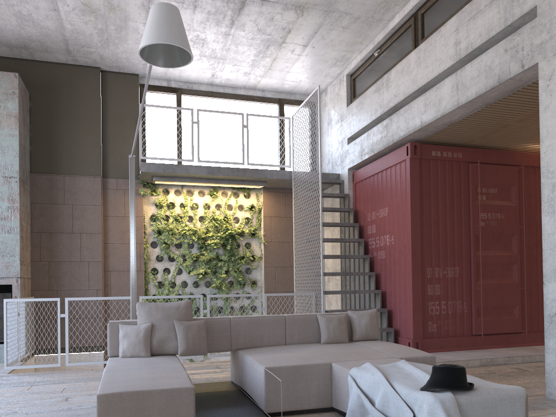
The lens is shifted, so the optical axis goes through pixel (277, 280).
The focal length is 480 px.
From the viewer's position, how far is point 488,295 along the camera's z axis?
731cm

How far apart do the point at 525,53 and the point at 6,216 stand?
287 inches

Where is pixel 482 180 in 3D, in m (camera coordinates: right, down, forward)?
(3.15, -1.53, 7.32)

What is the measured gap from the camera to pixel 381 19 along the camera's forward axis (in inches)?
283

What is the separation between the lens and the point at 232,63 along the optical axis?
8545 millimetres

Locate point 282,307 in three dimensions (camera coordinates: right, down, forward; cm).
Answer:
(9, 55, 958)

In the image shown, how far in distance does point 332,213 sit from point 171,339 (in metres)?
5.53

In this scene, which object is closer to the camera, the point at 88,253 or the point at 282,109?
the point at 88,253

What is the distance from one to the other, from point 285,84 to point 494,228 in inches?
193

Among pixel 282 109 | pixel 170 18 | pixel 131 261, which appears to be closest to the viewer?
pixel 170 18

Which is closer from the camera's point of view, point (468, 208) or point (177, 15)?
point (177, 15)

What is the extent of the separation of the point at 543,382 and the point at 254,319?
3.29 meters

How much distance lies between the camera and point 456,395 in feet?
9.23

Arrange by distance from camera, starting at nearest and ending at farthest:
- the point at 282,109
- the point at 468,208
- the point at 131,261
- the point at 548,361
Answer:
the point at 548,361 → the point at 131,261 → the point at 468,208 → the point at 282,109

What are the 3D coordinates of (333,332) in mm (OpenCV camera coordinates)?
(616, 579, 5269)

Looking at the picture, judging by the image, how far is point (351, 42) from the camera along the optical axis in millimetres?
7850

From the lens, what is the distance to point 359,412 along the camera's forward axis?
3.54m

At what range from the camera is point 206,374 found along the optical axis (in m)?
6.09

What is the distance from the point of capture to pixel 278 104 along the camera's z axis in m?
9.84

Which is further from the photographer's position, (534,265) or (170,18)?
(534,265)

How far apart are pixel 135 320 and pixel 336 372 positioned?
2.16 metres

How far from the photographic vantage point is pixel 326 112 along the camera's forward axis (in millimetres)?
9682

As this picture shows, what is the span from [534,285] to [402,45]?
4.28 metres
